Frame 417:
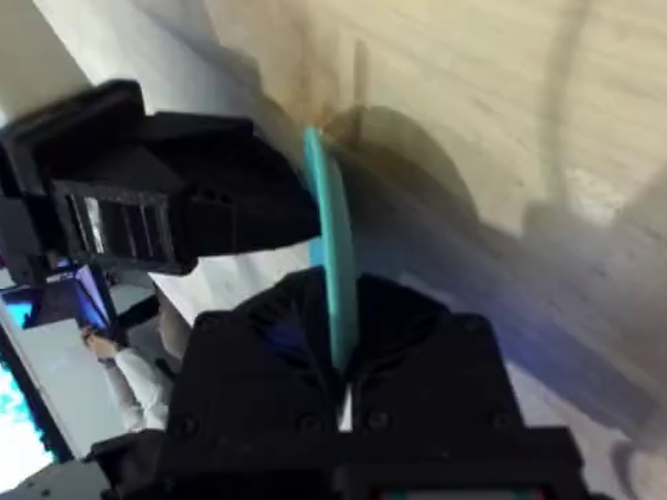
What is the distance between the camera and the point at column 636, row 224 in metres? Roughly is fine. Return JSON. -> {"estimate_m": 0.13}
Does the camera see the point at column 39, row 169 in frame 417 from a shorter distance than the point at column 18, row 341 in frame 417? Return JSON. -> {"estimate": true}
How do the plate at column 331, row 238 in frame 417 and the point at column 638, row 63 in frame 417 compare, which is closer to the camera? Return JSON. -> {"estimate": "point at column 638, row 63 in frame 417"}
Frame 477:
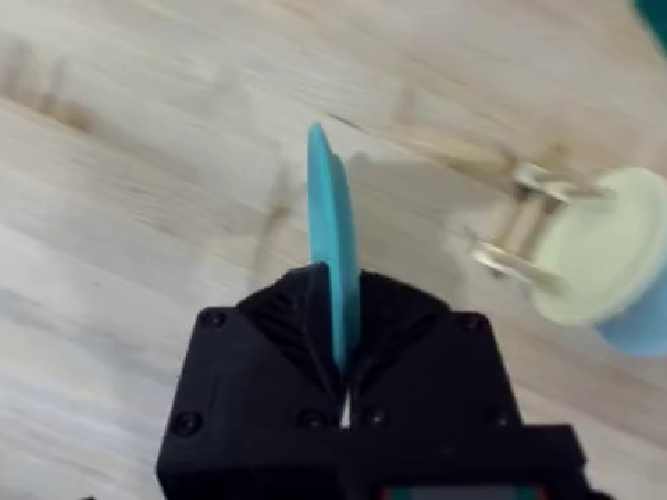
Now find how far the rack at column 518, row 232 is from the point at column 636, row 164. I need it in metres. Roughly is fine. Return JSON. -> {"estimate_m": 0.11}
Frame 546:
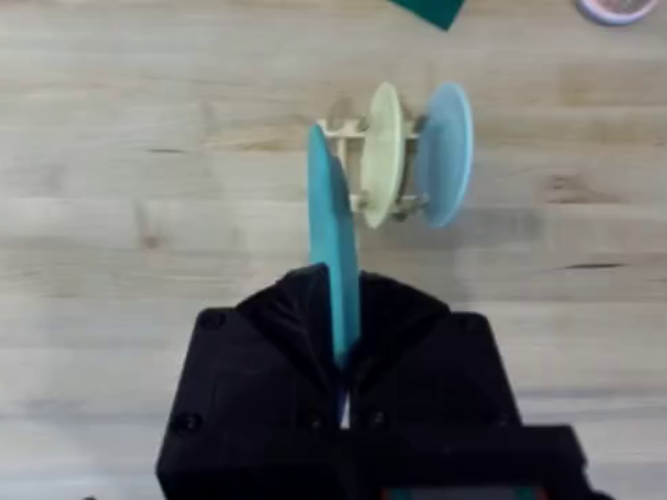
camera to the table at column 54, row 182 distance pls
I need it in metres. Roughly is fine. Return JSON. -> {"estimate_m": 0.46}
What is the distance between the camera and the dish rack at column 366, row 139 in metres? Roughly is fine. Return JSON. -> {"estimate_m": 0.45}
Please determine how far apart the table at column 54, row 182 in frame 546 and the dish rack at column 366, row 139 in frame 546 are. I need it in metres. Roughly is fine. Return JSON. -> {"estimate_m": 0.29}
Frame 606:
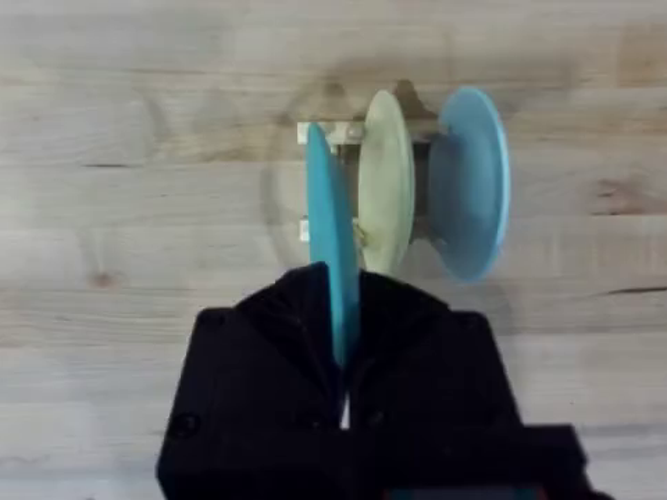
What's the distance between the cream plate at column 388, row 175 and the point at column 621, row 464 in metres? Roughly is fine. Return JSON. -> {"estimate_m": 0.32}
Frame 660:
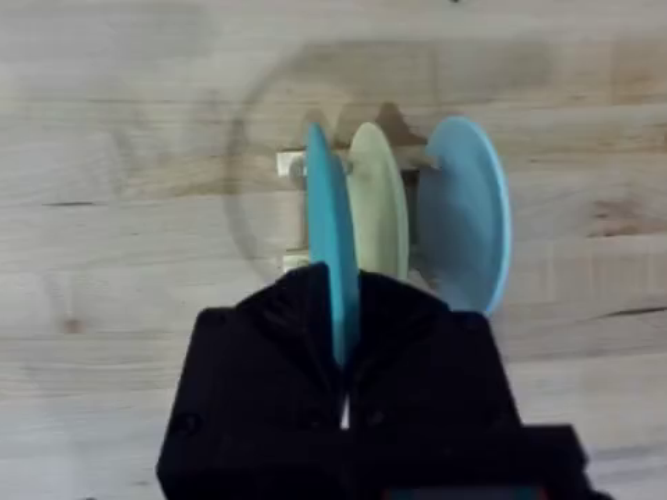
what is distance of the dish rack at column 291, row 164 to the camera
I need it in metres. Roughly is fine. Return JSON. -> {"estimate_m": 0.32}
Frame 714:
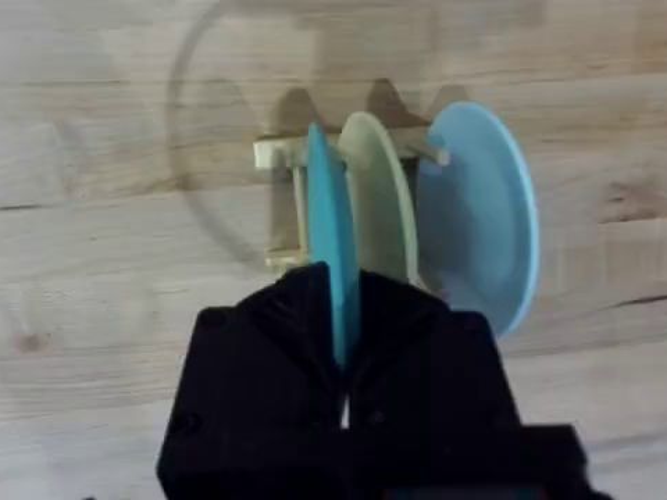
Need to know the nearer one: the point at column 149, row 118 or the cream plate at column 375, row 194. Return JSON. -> {"estimate": "cream plate at column 375, row 194"}
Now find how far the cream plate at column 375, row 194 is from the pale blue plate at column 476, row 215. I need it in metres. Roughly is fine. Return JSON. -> {"estimate_m": 0.05}
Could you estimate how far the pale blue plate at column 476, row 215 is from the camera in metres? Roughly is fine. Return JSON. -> {"estimate_m": 0.23}
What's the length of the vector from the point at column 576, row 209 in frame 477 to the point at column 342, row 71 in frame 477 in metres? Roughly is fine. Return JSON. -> {"estimate_m": 0.20}
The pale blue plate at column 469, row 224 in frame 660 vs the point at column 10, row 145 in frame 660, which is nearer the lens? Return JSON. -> {"estimate": "pale blue plate at column 469, row 224 in frame 660"}
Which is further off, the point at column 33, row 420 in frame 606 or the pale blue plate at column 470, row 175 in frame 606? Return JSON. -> {"estimate": "point at column 33, row 420 in frame 606"}
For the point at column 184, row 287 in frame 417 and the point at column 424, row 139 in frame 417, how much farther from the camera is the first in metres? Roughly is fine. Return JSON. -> {"estimate_m": 0.33}
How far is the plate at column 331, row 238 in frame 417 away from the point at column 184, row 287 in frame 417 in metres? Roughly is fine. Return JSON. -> {"estimate_m": 0.37}
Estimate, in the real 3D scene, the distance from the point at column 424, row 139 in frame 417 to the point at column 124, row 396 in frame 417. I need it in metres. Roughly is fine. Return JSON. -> {"estimate_m": 1.92}
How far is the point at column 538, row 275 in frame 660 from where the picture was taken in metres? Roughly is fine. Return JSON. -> {"estimate_m": 0.36}
